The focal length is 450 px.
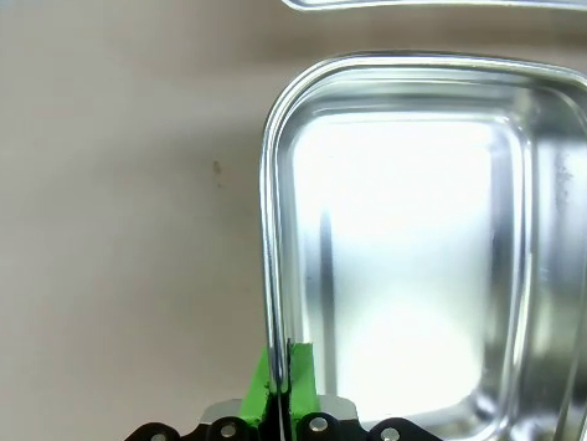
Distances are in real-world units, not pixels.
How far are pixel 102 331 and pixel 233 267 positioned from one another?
0.379ft

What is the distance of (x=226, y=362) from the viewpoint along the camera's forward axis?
1.092 ft

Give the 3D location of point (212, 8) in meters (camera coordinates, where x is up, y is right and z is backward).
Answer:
(0.166, -0.061, -0.321)

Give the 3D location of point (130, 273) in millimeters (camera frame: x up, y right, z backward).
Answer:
(-39, -122, -321)

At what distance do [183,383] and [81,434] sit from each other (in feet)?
0.348

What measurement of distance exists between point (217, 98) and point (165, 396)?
234 mm

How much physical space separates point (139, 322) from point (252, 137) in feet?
0.537

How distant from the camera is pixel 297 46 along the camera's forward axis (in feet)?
1.084

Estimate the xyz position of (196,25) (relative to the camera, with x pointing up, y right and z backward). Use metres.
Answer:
(0.151, -0.073, -0.320)

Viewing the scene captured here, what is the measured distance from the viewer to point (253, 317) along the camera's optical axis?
334 millimetres

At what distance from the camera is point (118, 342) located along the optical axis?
12.65 inches

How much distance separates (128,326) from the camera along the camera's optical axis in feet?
1.056

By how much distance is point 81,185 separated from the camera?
1.031ft

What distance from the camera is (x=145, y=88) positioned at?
12.50 inches

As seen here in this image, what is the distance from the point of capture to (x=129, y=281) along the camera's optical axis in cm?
32.1

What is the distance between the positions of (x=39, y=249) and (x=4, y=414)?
157 mm

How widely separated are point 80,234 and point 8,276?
0.246 feet

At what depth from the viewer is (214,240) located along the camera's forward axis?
32.8 cm
